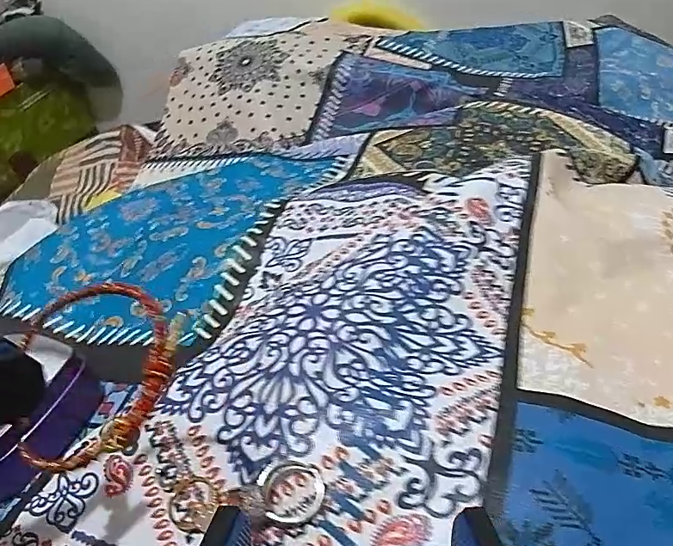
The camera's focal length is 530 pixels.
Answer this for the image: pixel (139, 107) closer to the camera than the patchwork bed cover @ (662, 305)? no
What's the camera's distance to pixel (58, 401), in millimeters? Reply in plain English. Relative to the camera, pixel (58, 401) sits at a depth of 234 mm.
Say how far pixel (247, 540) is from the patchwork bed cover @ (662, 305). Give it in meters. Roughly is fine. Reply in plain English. Straight-line distance, pixel (247, 540) to the patchwork bed cover @ (662, 305): 0.21 m.
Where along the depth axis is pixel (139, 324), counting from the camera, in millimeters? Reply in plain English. From the lens, pixel (139, 324) is about 308 mm away.
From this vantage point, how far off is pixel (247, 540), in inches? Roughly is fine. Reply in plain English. The camera is separated from pixel (247, 540) by 4 in.
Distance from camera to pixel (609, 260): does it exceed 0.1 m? yes
